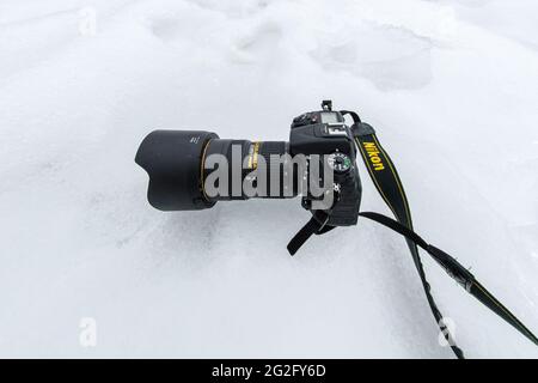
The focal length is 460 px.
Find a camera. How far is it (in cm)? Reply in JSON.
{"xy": [257, 168], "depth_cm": 61.6}
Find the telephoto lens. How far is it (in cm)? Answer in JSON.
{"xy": [197, 165], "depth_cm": 59.8}
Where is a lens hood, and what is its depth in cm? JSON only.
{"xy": [175, 168], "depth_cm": 58.8}
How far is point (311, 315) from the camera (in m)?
0.57
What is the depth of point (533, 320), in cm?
60.1
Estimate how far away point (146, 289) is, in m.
0.58
